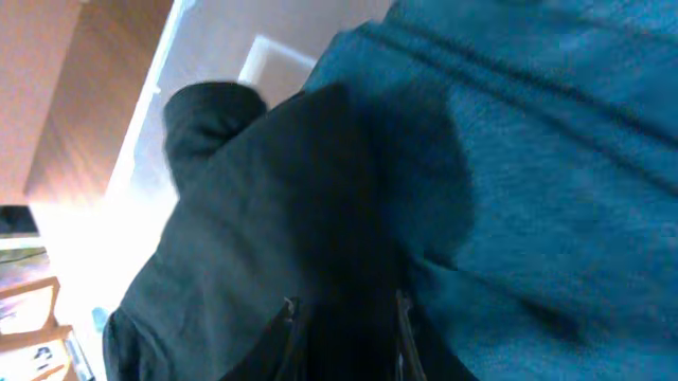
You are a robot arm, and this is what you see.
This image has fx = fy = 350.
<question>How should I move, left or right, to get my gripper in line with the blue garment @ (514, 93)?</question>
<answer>Right.</answer>
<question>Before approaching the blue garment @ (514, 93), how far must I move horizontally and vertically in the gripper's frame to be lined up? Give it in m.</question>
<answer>Right 0.059 meters; up 0.053 meters.</answer>
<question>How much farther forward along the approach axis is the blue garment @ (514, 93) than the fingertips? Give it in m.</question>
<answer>Approximately 0.045 meters.</answer>
